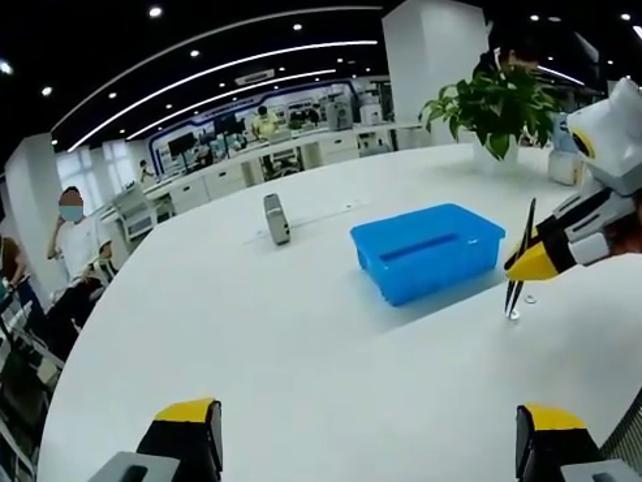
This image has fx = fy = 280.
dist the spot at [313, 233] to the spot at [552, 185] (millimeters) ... 628
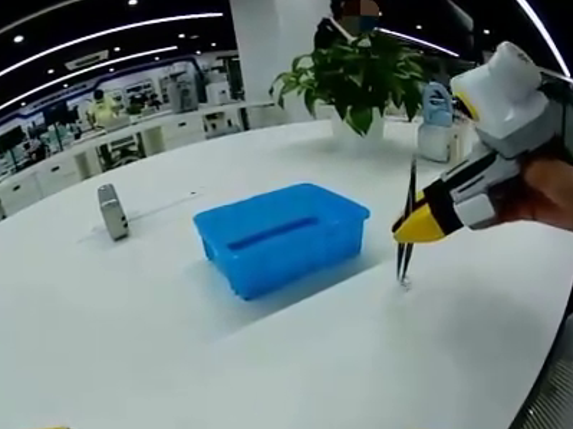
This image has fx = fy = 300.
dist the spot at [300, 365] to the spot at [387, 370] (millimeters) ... 68
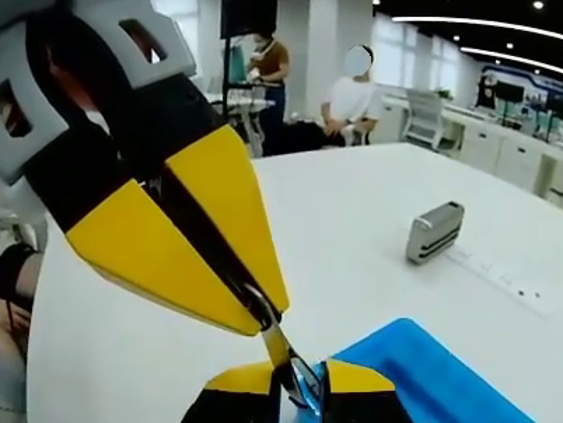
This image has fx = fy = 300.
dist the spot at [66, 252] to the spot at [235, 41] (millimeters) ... 1747
